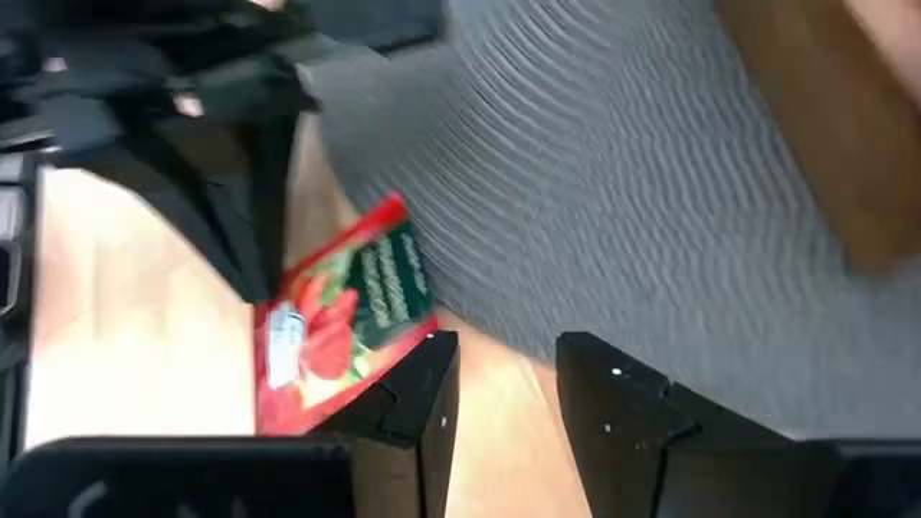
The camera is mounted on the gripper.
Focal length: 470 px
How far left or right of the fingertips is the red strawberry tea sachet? left: 53 mm
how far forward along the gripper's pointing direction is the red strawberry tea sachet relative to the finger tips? roughly 52 mm
